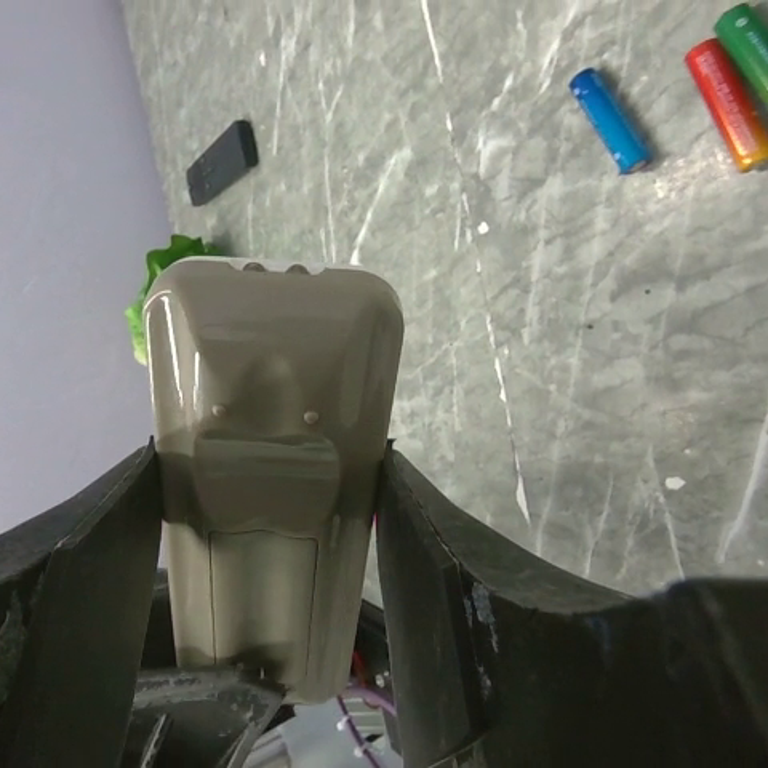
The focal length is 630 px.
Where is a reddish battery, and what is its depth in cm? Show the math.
Position in the image: (717, 79)
Endpoints: (699, 44), (760, 165)
Apparent size = √((760 − 699)² + (165 − 44)²) = 136 px
Physical size ≈ 4.3 cm
Depth = focal length × physical size ÷ apparent size = 630 × 4.3 ÷ 136 = 19.9 cm
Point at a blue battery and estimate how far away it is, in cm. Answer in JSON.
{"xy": [621, 136], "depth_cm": 22.6}
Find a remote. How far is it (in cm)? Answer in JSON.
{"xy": [226, 160], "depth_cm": 54.5}
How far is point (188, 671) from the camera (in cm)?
16.0
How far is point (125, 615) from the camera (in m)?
0.104
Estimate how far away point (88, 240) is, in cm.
76.6
